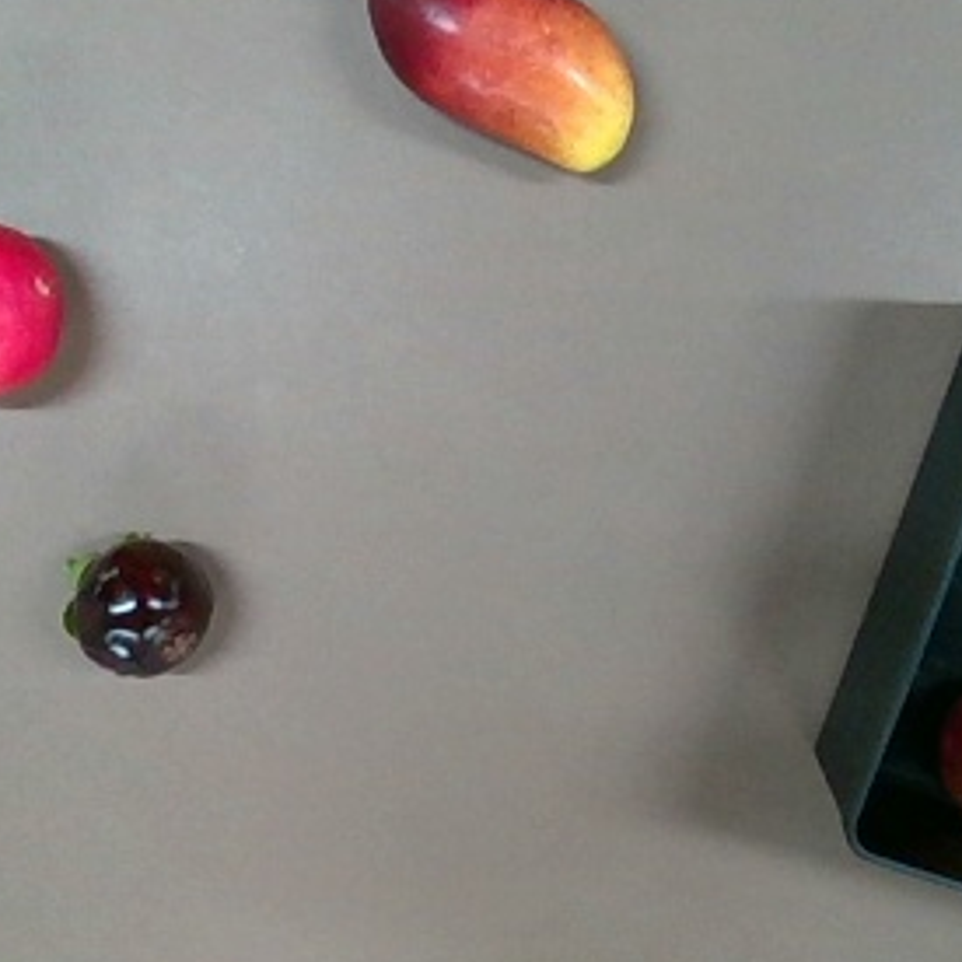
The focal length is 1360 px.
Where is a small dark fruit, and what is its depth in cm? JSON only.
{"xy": [141, 606], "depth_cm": 57.8}
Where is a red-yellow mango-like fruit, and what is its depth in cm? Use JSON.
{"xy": [498, 47], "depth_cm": 53.2}
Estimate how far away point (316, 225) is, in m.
0.598
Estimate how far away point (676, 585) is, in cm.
61.9
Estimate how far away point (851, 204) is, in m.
0.590
